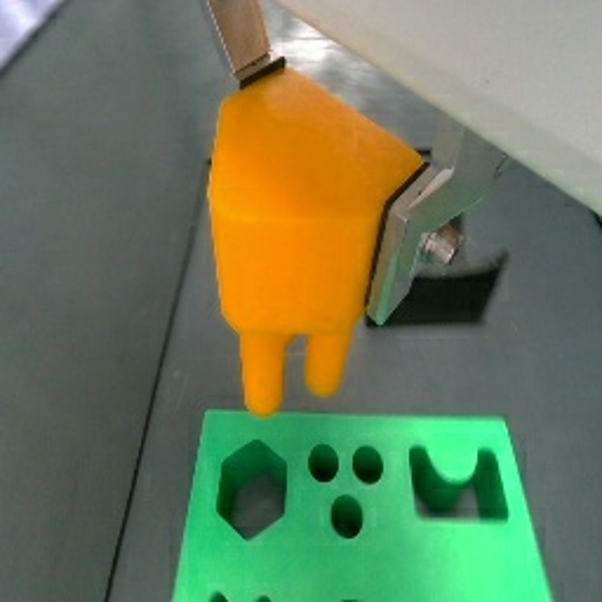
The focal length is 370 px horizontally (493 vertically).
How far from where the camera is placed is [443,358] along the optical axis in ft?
1.180

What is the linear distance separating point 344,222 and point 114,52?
0.471 meters

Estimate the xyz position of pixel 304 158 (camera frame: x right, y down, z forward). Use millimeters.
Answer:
(4, -36, 122)

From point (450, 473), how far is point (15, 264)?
0.354 meters

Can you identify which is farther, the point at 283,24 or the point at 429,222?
the point at 283,24

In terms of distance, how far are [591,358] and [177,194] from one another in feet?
1.540

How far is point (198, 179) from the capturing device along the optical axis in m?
0.504

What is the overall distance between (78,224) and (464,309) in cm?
37.8

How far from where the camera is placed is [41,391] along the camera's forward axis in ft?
0.915

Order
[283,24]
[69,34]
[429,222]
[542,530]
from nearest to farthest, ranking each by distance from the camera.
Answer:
[429,222], [542,530], [69,34], [283,24]

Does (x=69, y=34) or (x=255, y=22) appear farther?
(x=69, y=34)

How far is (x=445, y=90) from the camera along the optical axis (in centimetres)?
6.7

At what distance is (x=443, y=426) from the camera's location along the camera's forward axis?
27.3 centimetres

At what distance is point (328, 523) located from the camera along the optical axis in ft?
0.805

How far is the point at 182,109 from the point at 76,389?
0.343 metres

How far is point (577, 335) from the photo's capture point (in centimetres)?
36.4

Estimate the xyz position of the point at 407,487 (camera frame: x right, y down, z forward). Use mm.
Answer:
(79, 96, 254)

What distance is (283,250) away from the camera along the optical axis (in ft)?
0.375

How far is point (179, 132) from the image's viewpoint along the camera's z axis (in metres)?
0.503

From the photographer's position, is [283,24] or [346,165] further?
[283,24]

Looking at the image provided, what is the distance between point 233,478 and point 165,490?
2.58 inches

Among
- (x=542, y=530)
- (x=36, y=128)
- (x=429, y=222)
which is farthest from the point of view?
(x=36, y=128)

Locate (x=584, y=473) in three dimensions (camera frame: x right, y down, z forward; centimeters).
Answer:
(23.8, 10.5, 30.0)
